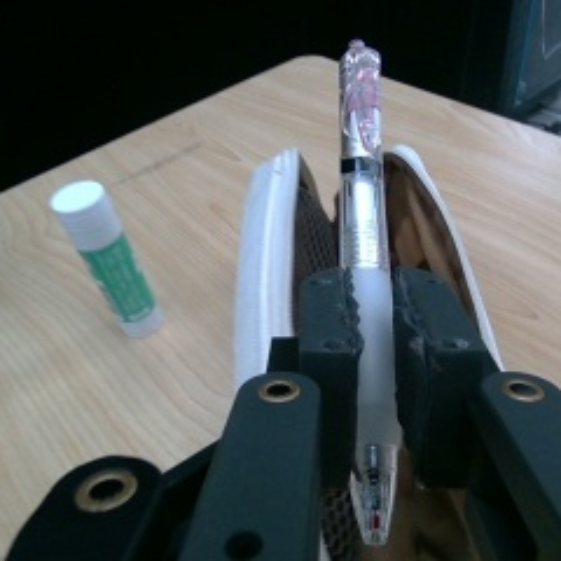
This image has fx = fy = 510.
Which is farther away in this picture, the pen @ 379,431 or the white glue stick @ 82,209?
the white glue stick

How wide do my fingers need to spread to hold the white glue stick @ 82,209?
0.9 inches

